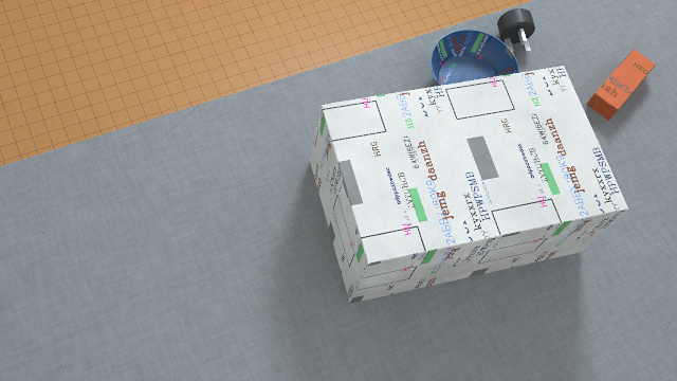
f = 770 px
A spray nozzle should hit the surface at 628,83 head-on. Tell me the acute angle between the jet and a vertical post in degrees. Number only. 0
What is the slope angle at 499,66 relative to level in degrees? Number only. 57
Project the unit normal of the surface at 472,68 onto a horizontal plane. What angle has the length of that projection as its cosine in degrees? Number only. 90
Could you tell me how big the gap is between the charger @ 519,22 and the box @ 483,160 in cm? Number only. 9.0
